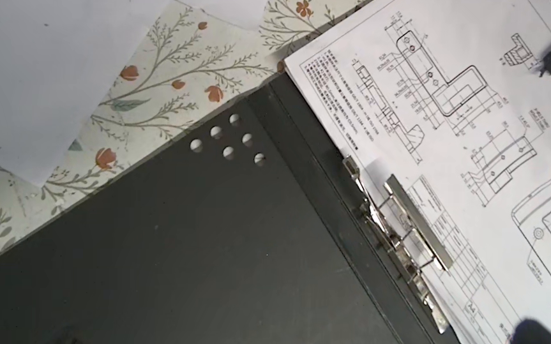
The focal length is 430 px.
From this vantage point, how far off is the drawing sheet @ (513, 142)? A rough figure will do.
0.33 m
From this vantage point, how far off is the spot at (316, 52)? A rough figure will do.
0.31 m
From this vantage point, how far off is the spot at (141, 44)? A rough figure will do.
0.28 m
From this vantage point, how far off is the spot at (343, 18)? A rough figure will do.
0.33 m
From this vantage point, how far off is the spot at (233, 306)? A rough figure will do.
0.28 m
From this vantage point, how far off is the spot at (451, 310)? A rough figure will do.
0.32 m
